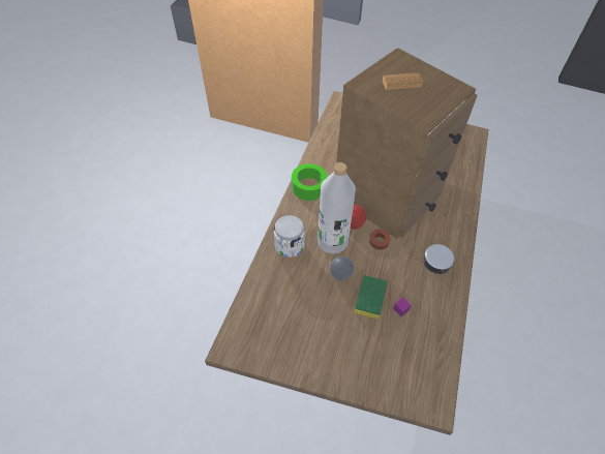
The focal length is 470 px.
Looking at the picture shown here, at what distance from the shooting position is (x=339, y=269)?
124.0 cm

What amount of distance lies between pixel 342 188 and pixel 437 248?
370 mm

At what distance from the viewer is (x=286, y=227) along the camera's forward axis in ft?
4.190

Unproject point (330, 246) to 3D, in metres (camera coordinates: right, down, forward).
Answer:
(0.079, 0.055, 1.313)

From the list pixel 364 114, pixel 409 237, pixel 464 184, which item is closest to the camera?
pixel 364 114

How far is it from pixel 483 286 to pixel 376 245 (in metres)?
0.961

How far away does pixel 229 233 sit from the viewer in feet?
7.284

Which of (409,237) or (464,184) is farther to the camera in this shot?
(464,184)

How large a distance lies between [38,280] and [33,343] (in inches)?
11.03

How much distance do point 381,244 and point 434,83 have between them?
468mm

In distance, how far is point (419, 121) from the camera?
1062 millimetres

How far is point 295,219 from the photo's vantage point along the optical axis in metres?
1.292

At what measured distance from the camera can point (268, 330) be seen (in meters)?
1.203

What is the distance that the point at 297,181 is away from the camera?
1439 mm

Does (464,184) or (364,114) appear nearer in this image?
(364,114)

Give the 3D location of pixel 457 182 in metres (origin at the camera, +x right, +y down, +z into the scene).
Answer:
(0.517, -0.149, 1.510)

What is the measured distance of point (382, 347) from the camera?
3.840ft

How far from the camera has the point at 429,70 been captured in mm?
1182

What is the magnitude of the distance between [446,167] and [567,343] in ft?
3.740

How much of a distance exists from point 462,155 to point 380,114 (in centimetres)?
61.2

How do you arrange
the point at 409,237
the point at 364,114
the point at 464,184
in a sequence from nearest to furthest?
the point at 364,114 < the point at 409,237 < the point at 464,184

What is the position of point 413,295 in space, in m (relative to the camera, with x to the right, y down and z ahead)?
(0.303, 0.188, 1.259)
